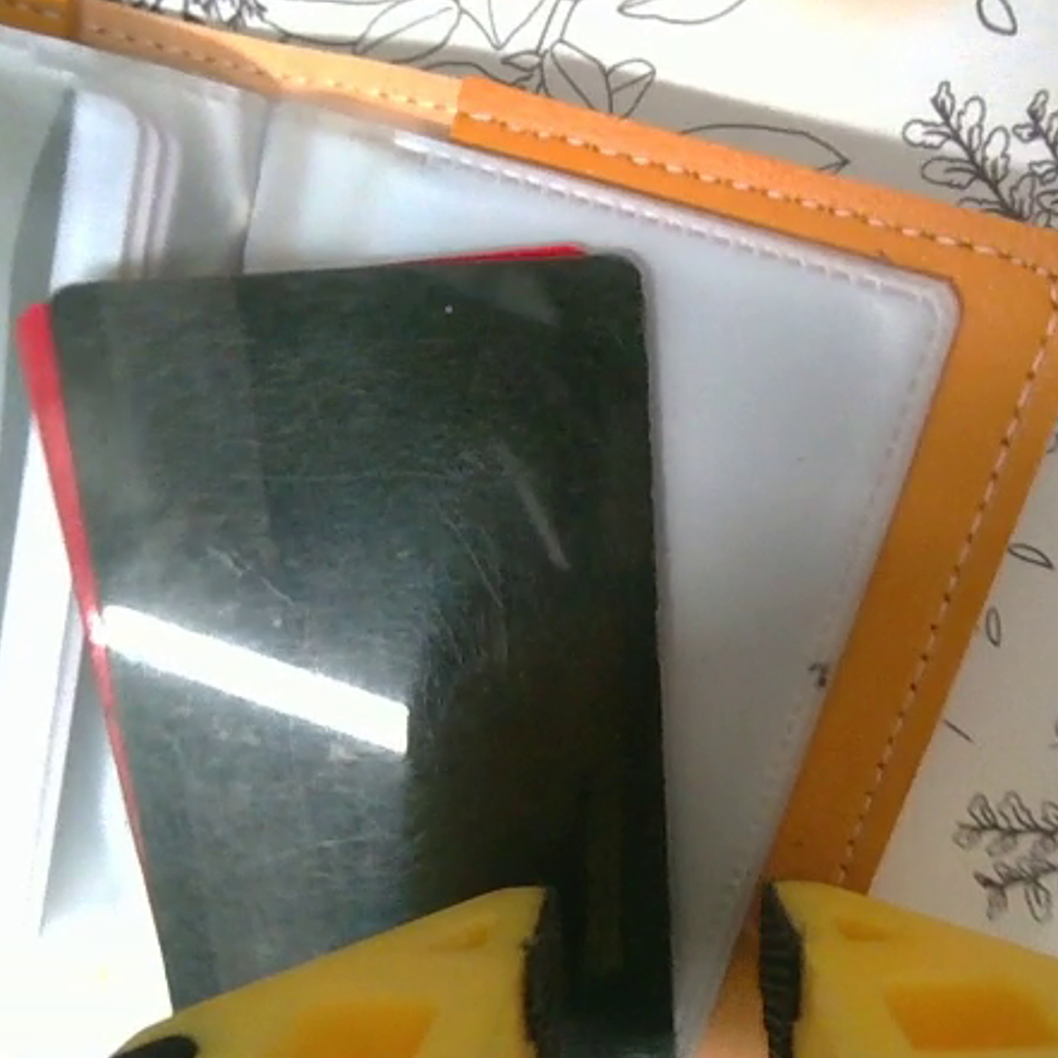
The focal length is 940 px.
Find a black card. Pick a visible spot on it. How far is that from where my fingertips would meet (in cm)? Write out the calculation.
Where the fingertips would meet: pixel (662, 927), depth: about 9.3 cm
Black card: pixel (365, 482), depth: about 8.3 cm
Ahead = object depth - fingertip depth = 8.3 - 9.3 = -1.0 cm
Right of the fingertips: about -2.7 cm
Down from the fingertips: about -4.4 cm
Total distance = sqrt(ahead^2 + right^2 + down^2) = sqrt((-1.0)^2 + (-2.7)^2 + (-4.4)^2) = 5.3 cm
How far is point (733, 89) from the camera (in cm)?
8.8
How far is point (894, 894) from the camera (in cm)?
10.1
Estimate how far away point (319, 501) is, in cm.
8.4
